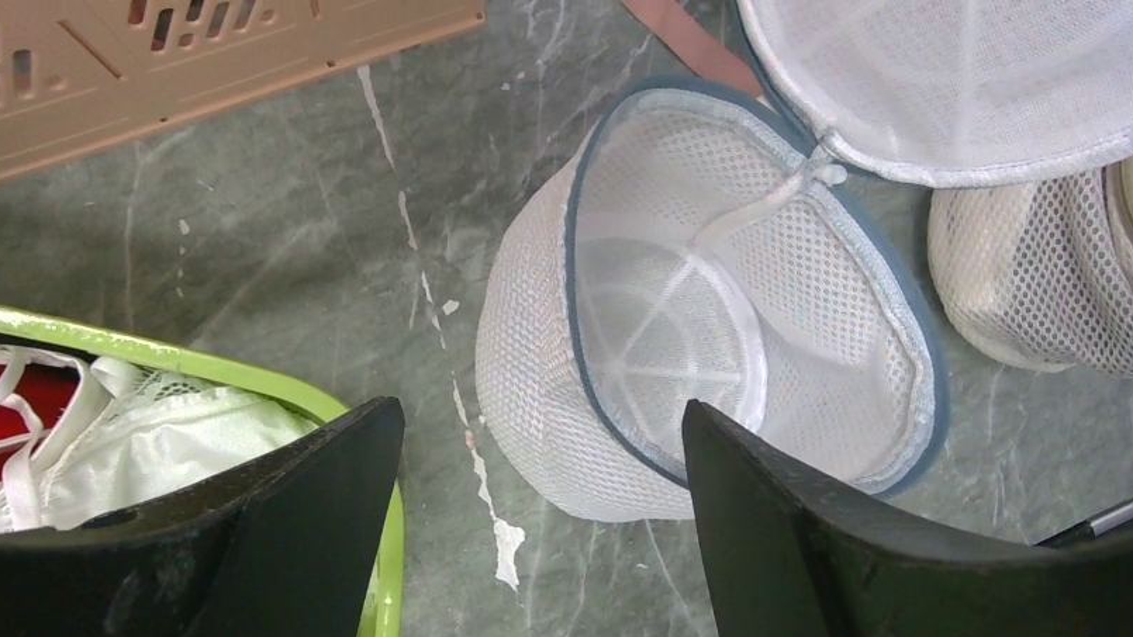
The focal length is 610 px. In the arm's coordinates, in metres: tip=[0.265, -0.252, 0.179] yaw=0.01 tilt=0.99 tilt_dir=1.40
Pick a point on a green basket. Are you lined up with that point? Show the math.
Green basket: pixel (9, 322)
Going straight down, the gripper lands at: (469, 398)
Error right in the picture: about -0.159 m
Error up in the picture: about 0.027 m
Picture right, in the arm's axes = (cos(yaw), sin(yaw)) = (cos(0.01), sin(0.01)) = (1.000, 0.010)
Picture up, in the arm's axes = (-sin(yaw), cos(yaw)) = (-0.010, 1.000)
Move = error right * picture right + error up * picture up = -0.159 * (1.000, 0.010) + 0.027 * (-0.010, 1.000) = (-0.159, 0.025) m
Target = tip + move = (0.265, -0.252) + (-0.159, 0.025) = (0.106, -0.227) m
Length of the move = sqrt((-0.159)^2 + 0.025^2) = 0.161 m
Lined up (within 0.02 m)? 0.161 >= 0.02, so no
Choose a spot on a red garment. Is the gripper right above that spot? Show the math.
Red garment: pixel (47, 387)
Going straight down, the gripper lands at: (469, 398)
Error right in the picture: about -0.173 m
Error up in the picture: about 0.005 m
Picture right, in the arm's axes = (cos(yaw), sin(yaw)) = (cos(0.01), sin(0.01)) = (1.000, 0.010)
Picture up, in the arm's axes = (-sin(yaw), cos(yaw)) = (-0.010, 1.000)
Move = error right * picture right + error up * picture up = -0.173 * (1.000, 0.010) + 0.005 * (-0.010, 1.000) = (-0.173, 0.003) m
Target = tip + move = (0.265, -0.252) + (-0.173, 0.003) = (0.092, -0.249) m
Length of the move = sqrt((-0.173)^2 + 0.003^2) = 0.173 m
Lined up (within 0.02 m)? 0.173 >= 0.02, so no
